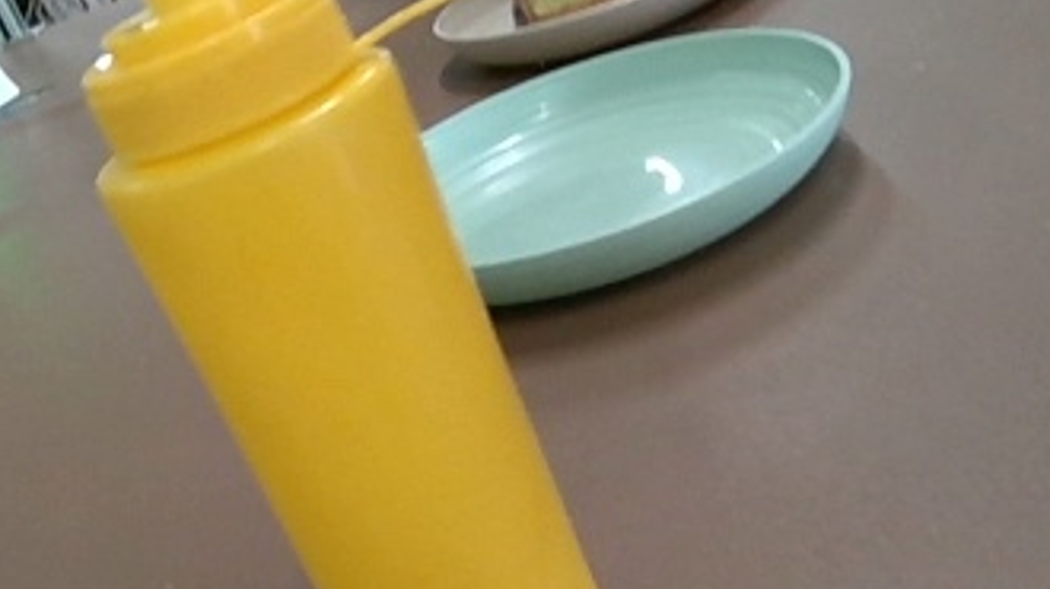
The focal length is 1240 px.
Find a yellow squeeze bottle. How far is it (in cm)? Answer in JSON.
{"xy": [272, 192], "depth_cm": 16.5}
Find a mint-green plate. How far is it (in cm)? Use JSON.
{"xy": [609, 167], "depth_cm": 48.3}
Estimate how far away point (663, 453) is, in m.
0.312
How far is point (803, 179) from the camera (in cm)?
42.3
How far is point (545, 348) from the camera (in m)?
0.383
